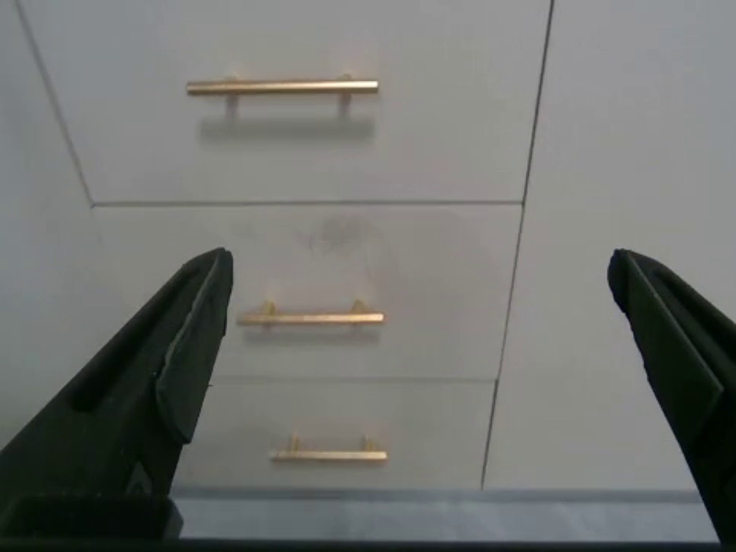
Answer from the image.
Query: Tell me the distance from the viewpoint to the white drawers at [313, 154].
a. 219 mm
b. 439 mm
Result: b.
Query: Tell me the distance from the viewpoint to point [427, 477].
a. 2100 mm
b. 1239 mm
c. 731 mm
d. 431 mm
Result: c.
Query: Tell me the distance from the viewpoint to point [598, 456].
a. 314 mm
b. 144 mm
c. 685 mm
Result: c.
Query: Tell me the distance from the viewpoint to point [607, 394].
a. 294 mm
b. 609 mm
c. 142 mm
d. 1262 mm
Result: b.
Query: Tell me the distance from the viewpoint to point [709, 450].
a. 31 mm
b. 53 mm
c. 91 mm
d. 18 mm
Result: c.
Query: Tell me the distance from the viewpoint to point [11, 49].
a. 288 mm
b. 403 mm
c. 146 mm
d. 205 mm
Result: b.
